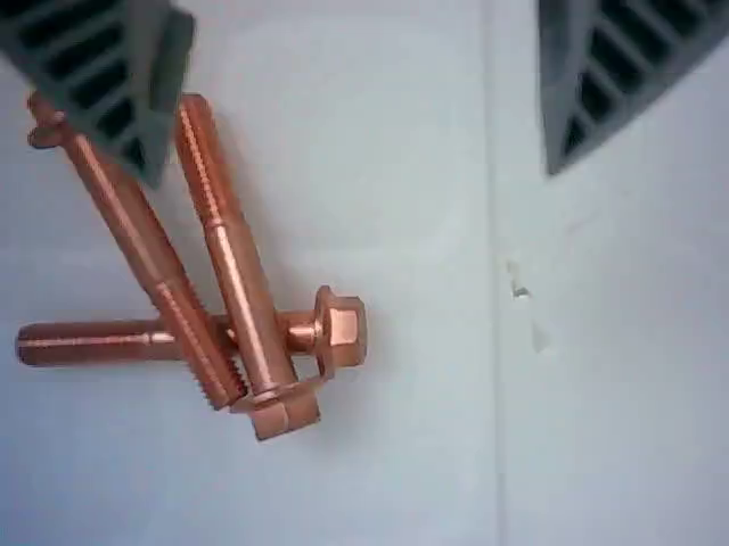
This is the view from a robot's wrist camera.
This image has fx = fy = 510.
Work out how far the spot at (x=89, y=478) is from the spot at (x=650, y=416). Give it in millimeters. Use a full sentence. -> A string stretched from the spot at (x=89, y=478) to the spot at (x=650, y=416) would measure 272 millimeters.
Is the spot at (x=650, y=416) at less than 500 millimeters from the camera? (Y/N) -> Y
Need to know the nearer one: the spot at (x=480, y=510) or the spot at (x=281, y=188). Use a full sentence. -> Between the spot at (x=480, y=510) and the spot at (x=281, y=188), the lens is nearest to the spot at (x=480, y=510).
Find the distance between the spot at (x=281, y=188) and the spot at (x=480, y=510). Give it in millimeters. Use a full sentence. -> The distance from the spot at (x=281, y=188) to the spot at (x=480, y=510) is 185 millimeters.
